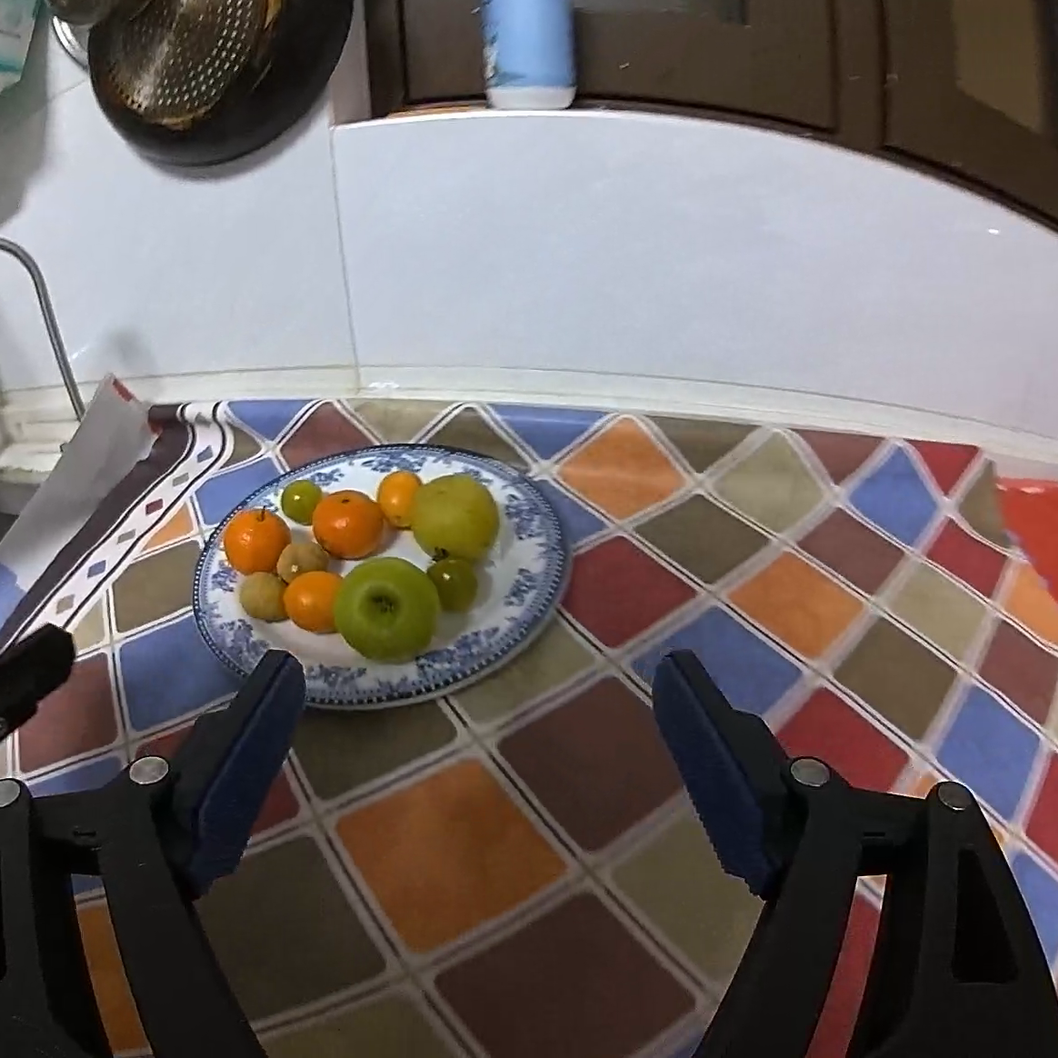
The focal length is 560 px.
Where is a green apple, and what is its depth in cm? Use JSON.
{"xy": [387, 608], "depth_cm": 24.2}
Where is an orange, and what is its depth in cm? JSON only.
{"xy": [346, 518], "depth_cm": 31.0}
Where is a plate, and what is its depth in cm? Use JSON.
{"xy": [524, 572], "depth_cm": 30.0}
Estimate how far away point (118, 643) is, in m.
0.270
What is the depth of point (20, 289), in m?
0.408
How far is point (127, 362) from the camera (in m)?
0.444
